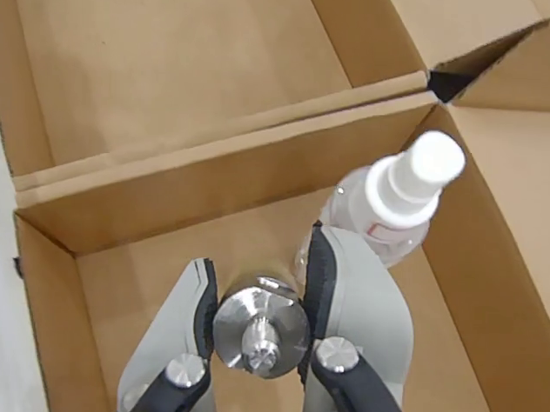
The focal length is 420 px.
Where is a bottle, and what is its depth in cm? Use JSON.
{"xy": [389, 200], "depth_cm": 13.5}
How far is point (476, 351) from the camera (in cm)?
23.9
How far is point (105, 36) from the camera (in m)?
0.279
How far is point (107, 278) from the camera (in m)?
0.239
